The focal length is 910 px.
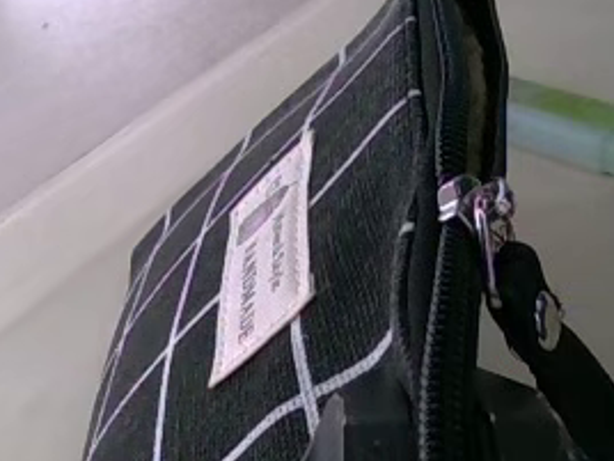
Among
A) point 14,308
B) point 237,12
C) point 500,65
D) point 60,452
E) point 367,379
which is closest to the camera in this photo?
point 367,379

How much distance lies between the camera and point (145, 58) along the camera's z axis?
40.0 centimetres

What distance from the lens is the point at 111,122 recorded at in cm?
34.9

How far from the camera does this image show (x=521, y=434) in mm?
73

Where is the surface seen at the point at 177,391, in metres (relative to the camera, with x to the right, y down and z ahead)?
(-0.022, 0.028, 0.155)

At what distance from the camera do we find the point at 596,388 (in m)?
0.112

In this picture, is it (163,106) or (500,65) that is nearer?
(500,65)

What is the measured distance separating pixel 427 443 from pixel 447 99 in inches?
2.69

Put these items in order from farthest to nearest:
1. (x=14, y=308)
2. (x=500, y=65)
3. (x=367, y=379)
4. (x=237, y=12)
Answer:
1. (x=237, y=12)
2. (x=14, y=308)
3. (x=500, y=65)
4. (x=367, y=379)

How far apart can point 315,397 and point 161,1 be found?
1.254ft

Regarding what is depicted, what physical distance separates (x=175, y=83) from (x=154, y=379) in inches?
8.75

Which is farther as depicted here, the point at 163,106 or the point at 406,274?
the point at 163,106

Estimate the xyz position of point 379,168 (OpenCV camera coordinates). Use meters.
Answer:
(0.011, -0.009, 0.140)

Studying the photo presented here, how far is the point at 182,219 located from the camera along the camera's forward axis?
8.55 inches

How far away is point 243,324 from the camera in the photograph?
5.95 inches

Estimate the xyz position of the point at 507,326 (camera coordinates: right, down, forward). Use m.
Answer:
(0.022, 0.010, 0.095)

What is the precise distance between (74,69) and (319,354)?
1.018ft

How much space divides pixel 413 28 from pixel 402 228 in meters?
0.049

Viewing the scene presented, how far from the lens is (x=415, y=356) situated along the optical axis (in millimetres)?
88

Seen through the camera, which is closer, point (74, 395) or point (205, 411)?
point (205, 411)

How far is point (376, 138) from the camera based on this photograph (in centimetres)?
14.6

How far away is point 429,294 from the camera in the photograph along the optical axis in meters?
0.097
